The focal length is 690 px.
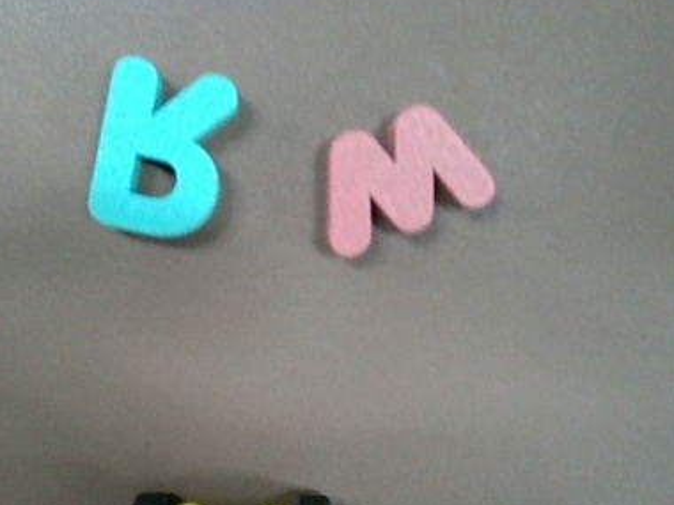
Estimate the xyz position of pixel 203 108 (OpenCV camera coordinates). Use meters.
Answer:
(-0.027, -0.029, 0.138)

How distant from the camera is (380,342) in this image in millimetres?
153

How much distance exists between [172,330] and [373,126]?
0.06m

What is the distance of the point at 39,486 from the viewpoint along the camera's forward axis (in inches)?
5.74

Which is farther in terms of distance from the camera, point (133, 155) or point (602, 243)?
point (602, 243)

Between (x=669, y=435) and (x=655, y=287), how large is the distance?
3.5 centimetres

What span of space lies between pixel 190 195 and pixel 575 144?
0.08 metres

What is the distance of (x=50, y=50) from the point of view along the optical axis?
14.0 centimetres

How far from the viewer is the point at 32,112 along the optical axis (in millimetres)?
141

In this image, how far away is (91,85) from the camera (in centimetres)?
14.2

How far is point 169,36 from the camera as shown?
0.14m

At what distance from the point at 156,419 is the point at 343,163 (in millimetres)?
69

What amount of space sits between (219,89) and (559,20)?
0.241ft

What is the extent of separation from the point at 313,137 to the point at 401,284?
1.46 inches

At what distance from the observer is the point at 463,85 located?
15.1 cm

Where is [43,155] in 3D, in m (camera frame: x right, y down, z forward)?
(-0.062, -0.021, 0.141)

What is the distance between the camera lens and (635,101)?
15.5cm

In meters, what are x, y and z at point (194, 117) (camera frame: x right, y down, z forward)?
(-0.029, -0.027, 0.138)

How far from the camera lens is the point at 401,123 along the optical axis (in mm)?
143
